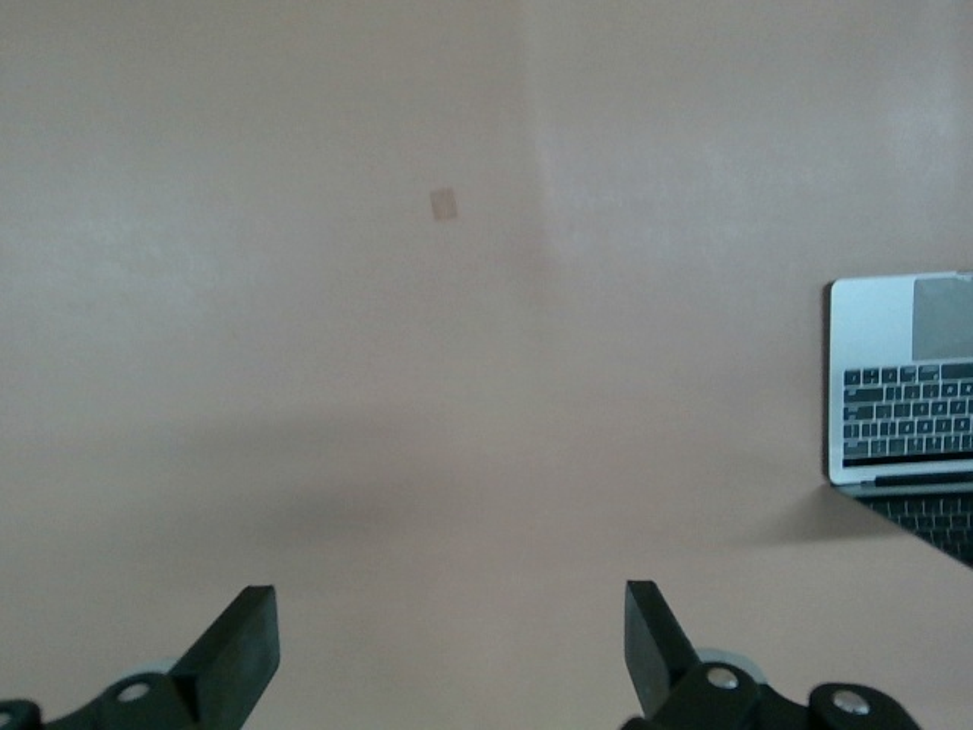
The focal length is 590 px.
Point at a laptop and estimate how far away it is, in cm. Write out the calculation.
Position in the image: (900, 330)
Edges: (900, 276), (900, 525)
Apparent span = 525 − 276 = 249 px
True span ≈ 24.4 cm
Depth = focal length × true span / apparent span = 590 × 24.4 / 249 = 57.8 cm
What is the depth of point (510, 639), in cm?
63.7
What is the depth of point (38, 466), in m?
0.616
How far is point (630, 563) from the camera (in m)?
0.625
